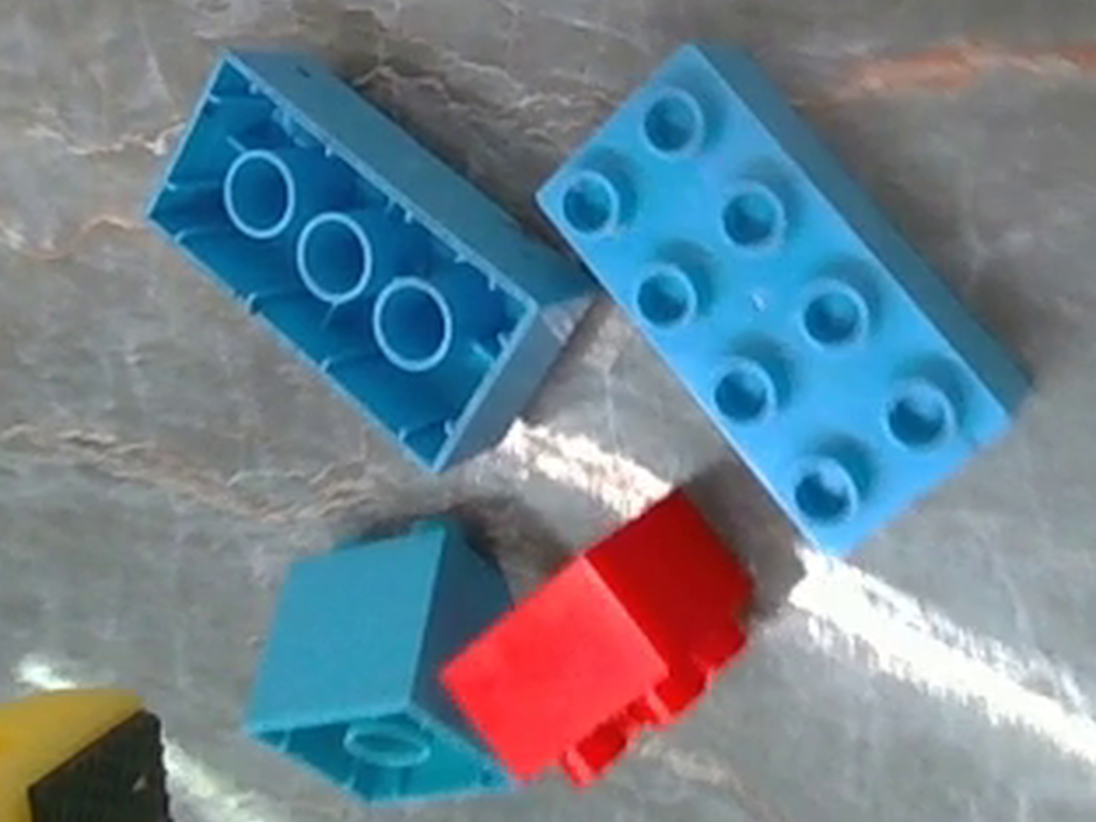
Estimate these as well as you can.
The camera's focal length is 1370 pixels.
Would rotating the camera to the right push the light blue brick at (372, 617) further from the centre of view?
yes
If you pull the light blue brick at (372, 617) toward the centre of the photo, on which side of it are you, left or right?
right
